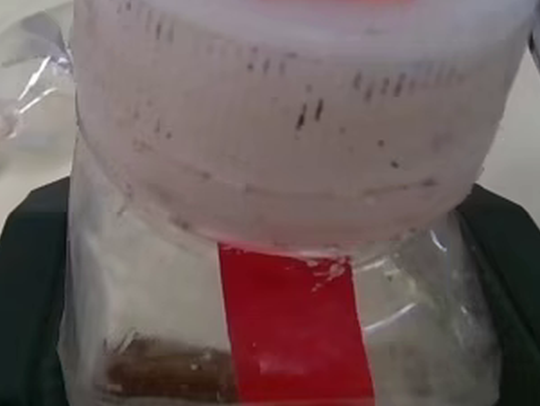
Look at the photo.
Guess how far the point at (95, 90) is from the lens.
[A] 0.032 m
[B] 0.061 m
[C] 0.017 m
[B]
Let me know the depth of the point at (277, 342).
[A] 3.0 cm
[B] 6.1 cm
[B]
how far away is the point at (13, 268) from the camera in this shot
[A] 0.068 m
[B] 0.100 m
[A]
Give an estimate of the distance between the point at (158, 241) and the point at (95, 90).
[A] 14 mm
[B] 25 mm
[A]
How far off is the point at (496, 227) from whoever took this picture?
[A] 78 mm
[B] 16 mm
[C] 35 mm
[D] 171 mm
[A]
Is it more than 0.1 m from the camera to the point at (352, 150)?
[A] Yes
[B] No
[B]
